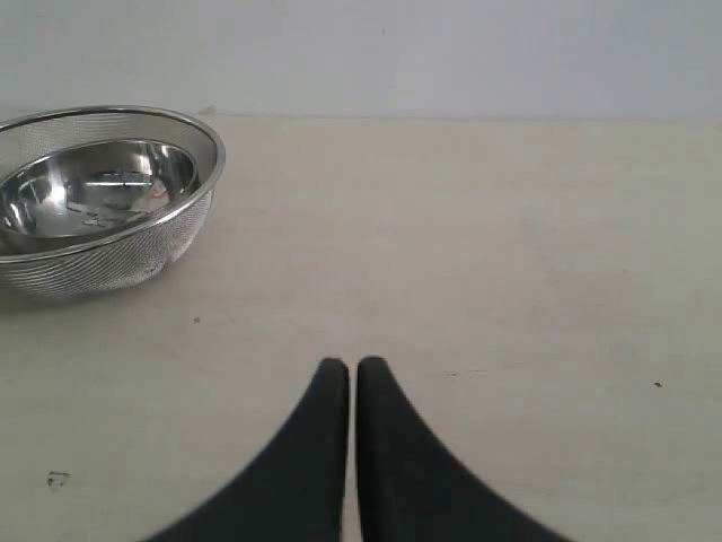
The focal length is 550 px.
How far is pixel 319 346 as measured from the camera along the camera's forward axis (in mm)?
367

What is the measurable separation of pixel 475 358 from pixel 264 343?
0.138 metres

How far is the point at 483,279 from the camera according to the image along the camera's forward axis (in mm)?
425

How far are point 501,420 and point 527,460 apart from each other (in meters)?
0.026

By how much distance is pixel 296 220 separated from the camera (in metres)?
0.494

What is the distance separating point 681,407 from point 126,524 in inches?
12.12

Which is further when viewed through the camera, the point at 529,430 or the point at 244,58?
the point at 244,58

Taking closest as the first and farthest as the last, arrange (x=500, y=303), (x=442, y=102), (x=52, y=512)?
(x=52, y=512) < (x=500, y=303) < (x=442, y=102)

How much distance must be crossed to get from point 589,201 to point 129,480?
1.433 ft

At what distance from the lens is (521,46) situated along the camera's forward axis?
0.635 metres

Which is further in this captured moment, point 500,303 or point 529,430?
point 500,303

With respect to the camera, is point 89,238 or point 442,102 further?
point 442,102

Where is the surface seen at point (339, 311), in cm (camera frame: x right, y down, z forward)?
(-1.4, 4.6, 39.7)

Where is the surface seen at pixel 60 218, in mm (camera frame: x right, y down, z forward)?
(-236, -22, 443)

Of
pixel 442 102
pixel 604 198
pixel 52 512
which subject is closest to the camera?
pixel 52 512

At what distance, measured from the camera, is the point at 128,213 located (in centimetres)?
44.8

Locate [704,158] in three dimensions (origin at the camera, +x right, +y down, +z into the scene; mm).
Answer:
(365, -92, 593)

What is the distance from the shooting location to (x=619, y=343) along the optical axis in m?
0.369

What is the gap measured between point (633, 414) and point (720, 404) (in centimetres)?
5.4

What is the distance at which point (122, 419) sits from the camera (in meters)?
0.321

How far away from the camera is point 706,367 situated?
0.352 meters

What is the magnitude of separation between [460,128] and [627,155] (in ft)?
0.602

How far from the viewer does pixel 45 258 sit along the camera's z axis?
32.9cm
